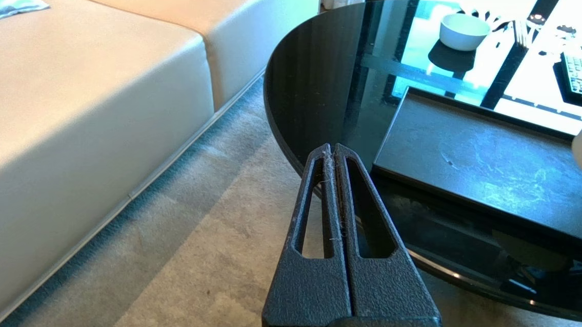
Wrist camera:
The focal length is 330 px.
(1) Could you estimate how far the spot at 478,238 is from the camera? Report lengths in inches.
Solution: 16.9 in
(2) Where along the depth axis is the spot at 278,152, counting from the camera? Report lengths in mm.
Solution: 1162 mm
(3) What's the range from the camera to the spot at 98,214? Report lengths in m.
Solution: 0.759 m
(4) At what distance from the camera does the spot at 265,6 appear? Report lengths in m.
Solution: 1.127 m
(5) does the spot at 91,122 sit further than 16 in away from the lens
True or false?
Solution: True
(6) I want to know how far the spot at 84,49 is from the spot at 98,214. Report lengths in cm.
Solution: 37.3 cm
